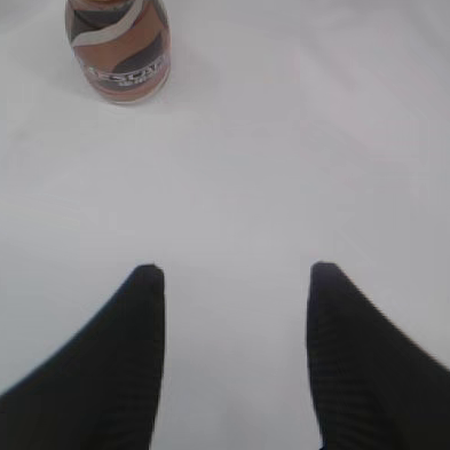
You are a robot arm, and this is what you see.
> please estimate depth for the bottle located at column 113, row 15
Roughly 27.4 cm from the viewpoint.
> Left or right: where is the bottle located at column 113, row 15 relative to the jaws?
I'd say left.
